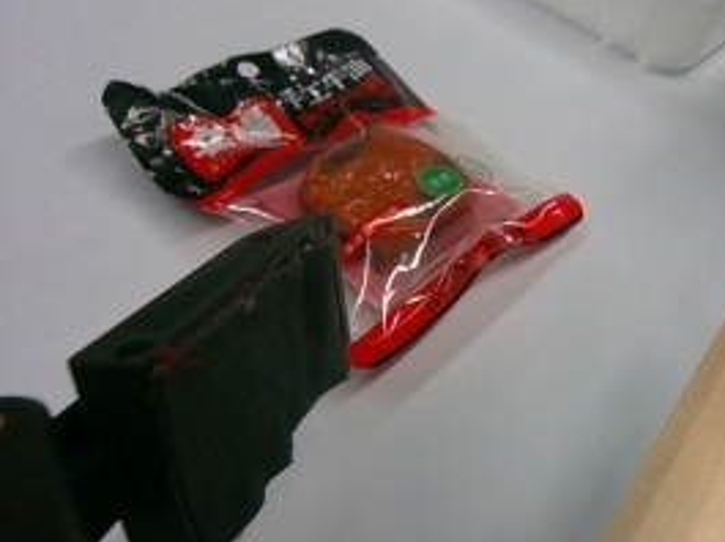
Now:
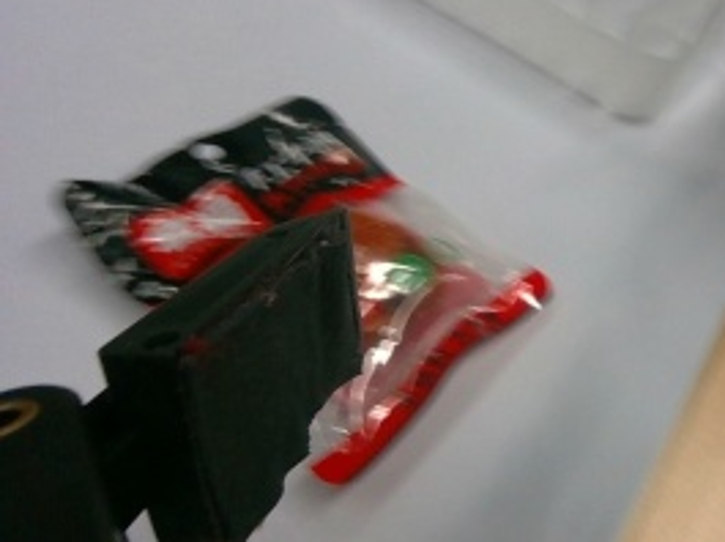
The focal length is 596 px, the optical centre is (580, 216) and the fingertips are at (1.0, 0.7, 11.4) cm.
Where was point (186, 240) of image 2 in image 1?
[221, 147]
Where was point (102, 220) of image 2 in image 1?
[144, 123]
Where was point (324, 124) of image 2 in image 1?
[359, 55]
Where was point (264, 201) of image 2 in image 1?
[296, 117]
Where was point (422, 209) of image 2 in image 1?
[452, 132]
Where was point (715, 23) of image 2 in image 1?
out of view
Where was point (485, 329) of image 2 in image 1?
[512, 242]
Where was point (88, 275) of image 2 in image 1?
[129, 172]
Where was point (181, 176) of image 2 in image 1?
[219, 90]
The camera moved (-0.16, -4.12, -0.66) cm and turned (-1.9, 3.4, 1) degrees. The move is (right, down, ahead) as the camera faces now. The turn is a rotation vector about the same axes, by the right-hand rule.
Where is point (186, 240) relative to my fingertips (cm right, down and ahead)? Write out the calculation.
Match in image 1: (221, 147)
Lens distortion: small
With the camera's turn undone = (221, 147) rotated by (1.9, -3.4, -1) degrees = (168, 131)
Disparity in y = 131 - 240 = -109 px
Pixels from centre = 131 - 216 = -85 px
Depth = (focal length * move down - pixels from centre * move ahead) / disparity = (596 * (-4.12) - (-85) * (-0.66)) / (-109) = (-2455.52 - 56.1) / (-109) = -2511.62 / (-109) = 23.0 cm
Right of the camera = (x - centre x) * depth / focal length = (186 - 580) * 23.0 / 596 = -15.2 cm
Down from the camera = (y - centre y) * depth / focal length = (240 - 216) * 23.0 / 596 = 0.9 cm
Offset = (right, down, depth) - fingertips = (-15.2, 0.9, 23.0) - (1.0, 0.7, 11.4) = (-16.2, 0.2, 11.6) cm
Would the fingertips close on that exact spot? no
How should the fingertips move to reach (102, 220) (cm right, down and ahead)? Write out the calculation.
Match in image 1: (144, 123)
Lens distortion: small
With the camera's turn undone = (144, 123) rotated by (1.9, -3.4, -1) degrees = (83, 106)
Disparity in y = 106 - 220 = -114 px
Pixels from centre = 106 - 216 = -110 px
Depth = (focal length * move down - pixels from centre * move ahead) / disparity = (596 * (-4.12) - (-110) * (-0.66)) / (-114) = (-2455.52 - 72.6) / (-114) = -2528.12 / (-114) = 22.2 cm
Right of the camera ~ -18.0 cm
Down from the camera ~ 0.1 cm
Offset = (right, down, depth) - fingertips = (-18.0, 0.1, 22.2) - (1.0, 0.7, 11.4) = (-19.0, -0.6, 10.8) cm
Would the fingertips close on that exact spot? no
